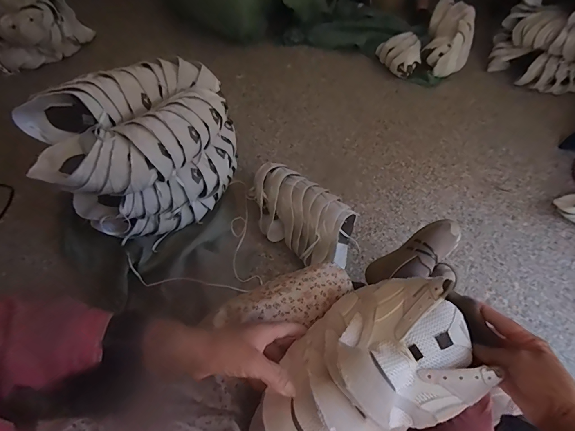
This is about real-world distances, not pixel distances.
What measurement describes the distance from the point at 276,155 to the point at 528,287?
2.890 feet

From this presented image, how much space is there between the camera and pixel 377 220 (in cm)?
103.4

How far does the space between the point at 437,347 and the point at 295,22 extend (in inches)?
63.69

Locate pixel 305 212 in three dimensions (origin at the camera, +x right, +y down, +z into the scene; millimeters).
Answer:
(51, -7, 913)

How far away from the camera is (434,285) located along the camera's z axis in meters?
0.39

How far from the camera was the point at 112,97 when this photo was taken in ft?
2.61

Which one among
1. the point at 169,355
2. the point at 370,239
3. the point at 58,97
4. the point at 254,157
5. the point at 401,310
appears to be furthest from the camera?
the point at 254,157

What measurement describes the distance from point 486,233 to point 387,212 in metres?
0.31

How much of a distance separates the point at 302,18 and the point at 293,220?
1163 mm

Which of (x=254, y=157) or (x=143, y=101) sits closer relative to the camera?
(x=143, y=101)

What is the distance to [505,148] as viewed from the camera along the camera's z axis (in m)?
1.23

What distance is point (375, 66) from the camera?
1.49m

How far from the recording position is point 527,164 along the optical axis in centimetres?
117.8

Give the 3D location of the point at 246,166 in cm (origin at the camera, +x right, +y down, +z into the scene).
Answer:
(-14.7, -17.6, 116.7)

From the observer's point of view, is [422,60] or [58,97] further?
[422,60]

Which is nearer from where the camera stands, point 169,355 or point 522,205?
point 169,355

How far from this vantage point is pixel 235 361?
1.056ft

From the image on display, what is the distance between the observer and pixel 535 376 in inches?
13.49

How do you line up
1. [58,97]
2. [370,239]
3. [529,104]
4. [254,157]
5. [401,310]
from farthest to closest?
[529,104]
[254,157]
[370,239]
[58,97]
[401,310]

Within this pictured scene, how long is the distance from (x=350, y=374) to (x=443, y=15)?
5.623 feet

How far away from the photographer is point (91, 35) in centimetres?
159.3

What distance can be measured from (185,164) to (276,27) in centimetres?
106.9

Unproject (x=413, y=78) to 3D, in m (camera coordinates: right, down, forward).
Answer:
(0.561, -0.608, 1.452)
